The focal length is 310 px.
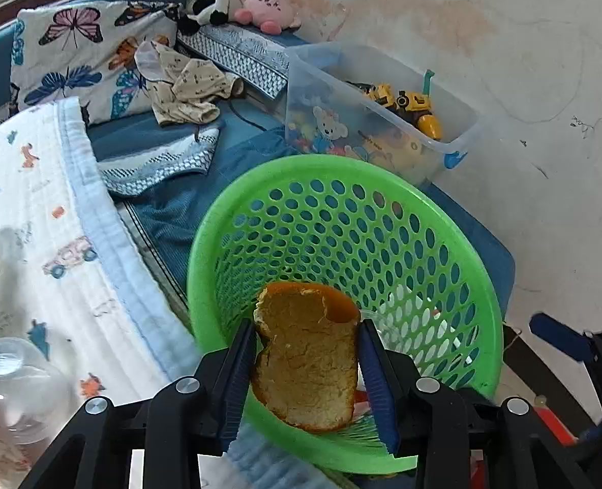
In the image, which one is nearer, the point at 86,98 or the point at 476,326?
the point at 476,326

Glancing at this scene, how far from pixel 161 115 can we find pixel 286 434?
85.6 cm

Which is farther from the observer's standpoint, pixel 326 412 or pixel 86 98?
pixel 86 98

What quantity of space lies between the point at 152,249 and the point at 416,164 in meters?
0.539

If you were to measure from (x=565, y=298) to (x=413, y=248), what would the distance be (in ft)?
2.529

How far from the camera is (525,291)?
778 millimetres

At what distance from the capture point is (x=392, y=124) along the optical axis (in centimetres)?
54.6

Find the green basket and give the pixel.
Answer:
(458,249)

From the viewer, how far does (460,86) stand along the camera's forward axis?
652mm

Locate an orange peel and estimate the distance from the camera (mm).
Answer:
(305, 361), 109 mm

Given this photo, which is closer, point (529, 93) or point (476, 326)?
point (476, 326)

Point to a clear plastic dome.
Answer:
(21,386)

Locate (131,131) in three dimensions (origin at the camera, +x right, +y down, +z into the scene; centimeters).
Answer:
(-46.0, -30.9, 72.4)

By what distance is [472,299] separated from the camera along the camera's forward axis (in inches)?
10.86

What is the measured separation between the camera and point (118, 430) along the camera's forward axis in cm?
6.0

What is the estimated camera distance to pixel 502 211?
28.94 inches

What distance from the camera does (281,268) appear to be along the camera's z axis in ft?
1.297

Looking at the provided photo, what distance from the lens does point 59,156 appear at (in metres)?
0.247

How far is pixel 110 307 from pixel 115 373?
0.150ft

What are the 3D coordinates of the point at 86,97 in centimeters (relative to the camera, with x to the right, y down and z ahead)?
(-62.9, -43.3, 68.2)
